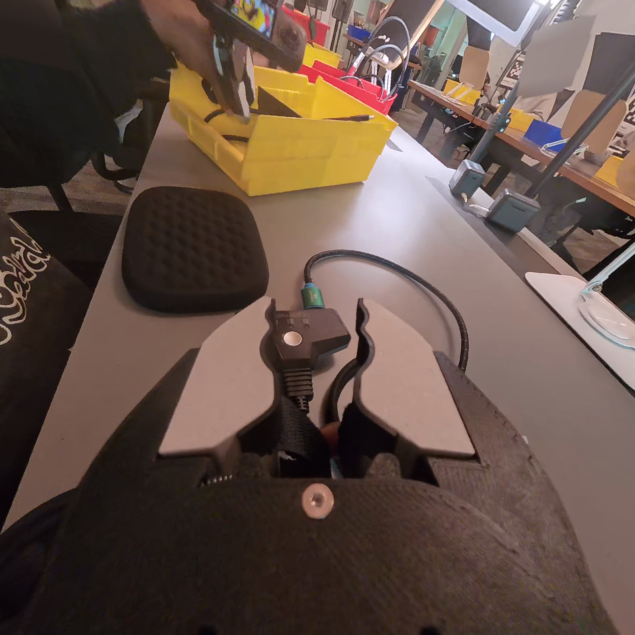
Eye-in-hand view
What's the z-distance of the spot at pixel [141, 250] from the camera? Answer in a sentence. The spot at pixel [141, 250] lies at roughly 23.4 centimetres from the camera.
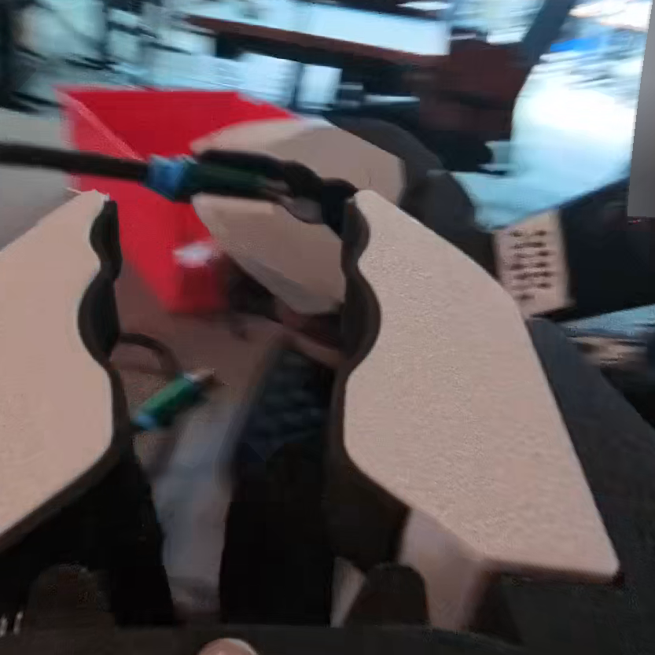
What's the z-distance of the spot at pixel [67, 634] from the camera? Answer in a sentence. The spot at pixel [67, 634] lies at roughly 5.4 centimetres from the camera.
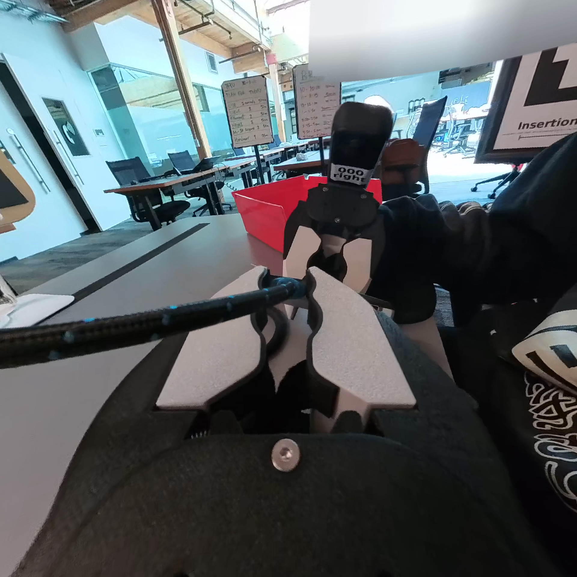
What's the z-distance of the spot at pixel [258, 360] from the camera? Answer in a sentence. The spot at pixel [258, 360] lies at roughly 7.5 centimetres from the camera.
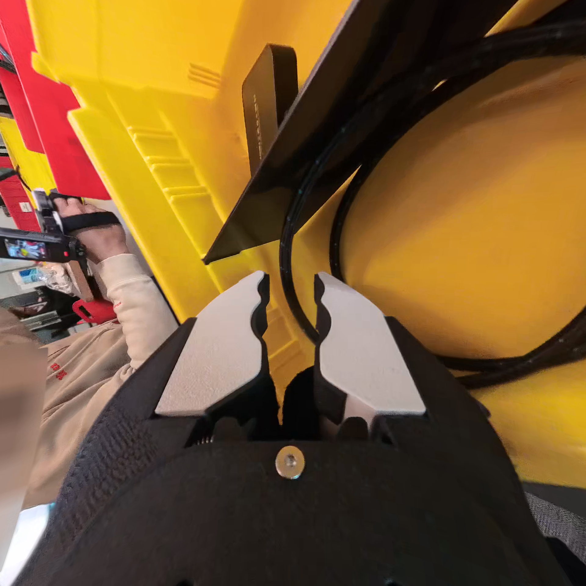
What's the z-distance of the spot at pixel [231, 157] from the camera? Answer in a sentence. The spot at pixel [231, 157] lies at roughly 18.4 centimetres from the camera.
